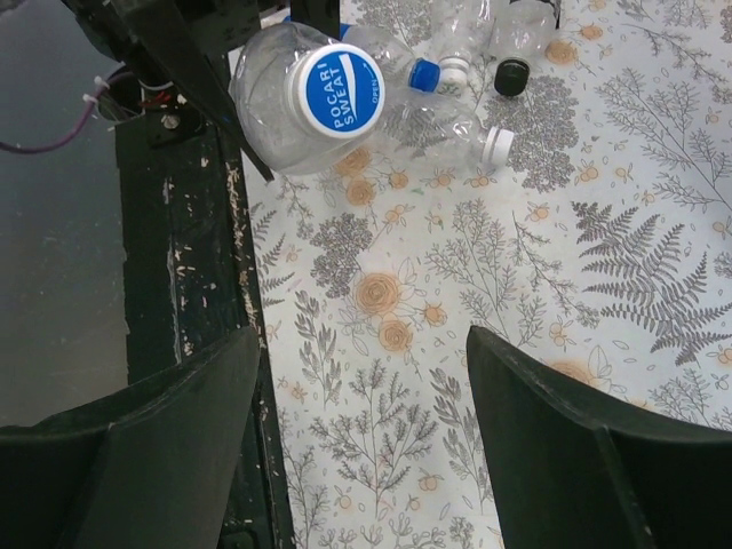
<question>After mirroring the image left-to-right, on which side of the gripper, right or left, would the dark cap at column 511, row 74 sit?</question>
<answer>left</answer>
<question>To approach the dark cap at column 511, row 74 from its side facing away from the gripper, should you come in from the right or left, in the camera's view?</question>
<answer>right</answer>
